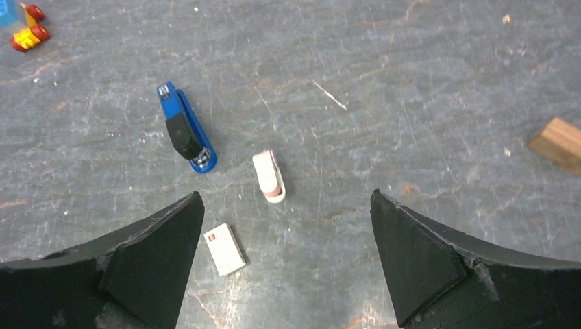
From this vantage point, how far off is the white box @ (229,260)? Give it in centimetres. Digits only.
35
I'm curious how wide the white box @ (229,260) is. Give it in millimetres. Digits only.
33
